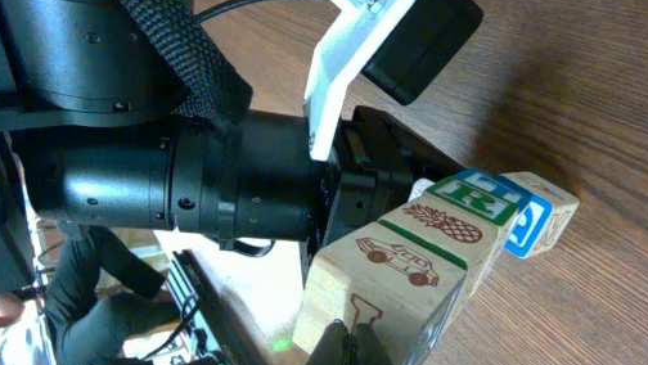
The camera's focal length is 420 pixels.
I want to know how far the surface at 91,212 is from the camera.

Roughly 16.4 centimetres.

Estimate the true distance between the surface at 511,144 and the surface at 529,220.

Roughly 6.7 centimetres.

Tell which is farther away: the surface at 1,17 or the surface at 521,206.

The surface at 521,206.

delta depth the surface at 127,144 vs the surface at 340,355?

Roughly 8.3 centimetres.

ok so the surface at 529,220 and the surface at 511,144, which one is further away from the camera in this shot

The surface at 511,144.

